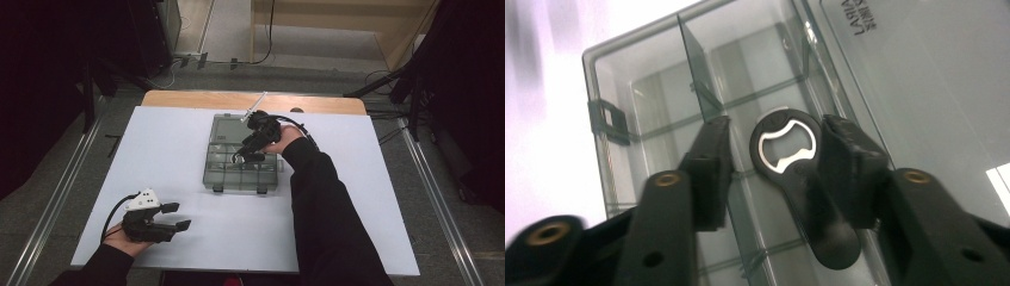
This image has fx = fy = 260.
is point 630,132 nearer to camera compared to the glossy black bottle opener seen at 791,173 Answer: No.
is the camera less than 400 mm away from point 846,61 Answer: Yes.
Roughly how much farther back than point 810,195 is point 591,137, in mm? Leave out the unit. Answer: 49
